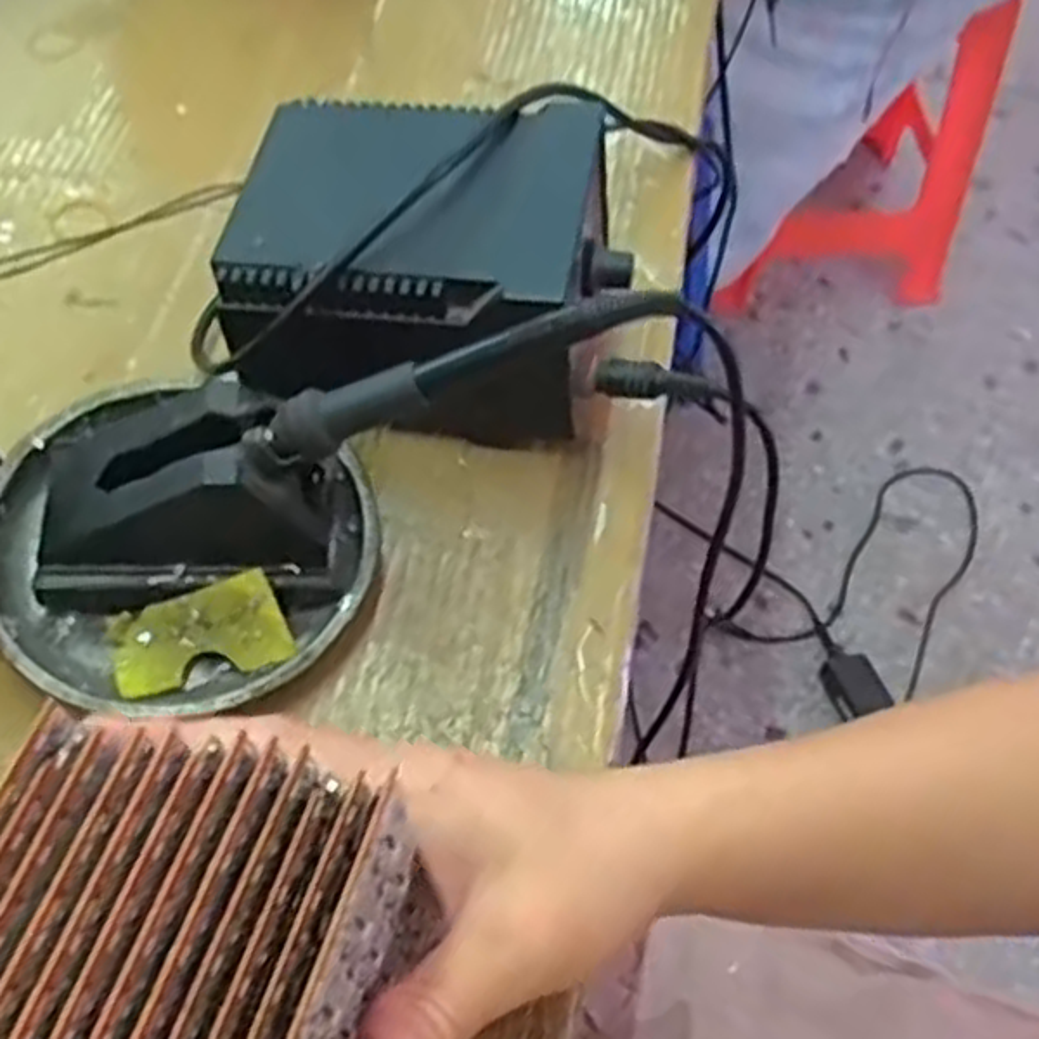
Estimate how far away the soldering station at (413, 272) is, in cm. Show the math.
Edges: (212, 272), (630, 272)
Physical size ≈ 17.4 cm
Size in pixels = 630 - 212 = 418 px
Focal length ≈ 1110 px
Depth = focal length * physical size / size in pixels = 1110 * 17.4 / 418 = 46.2 cm
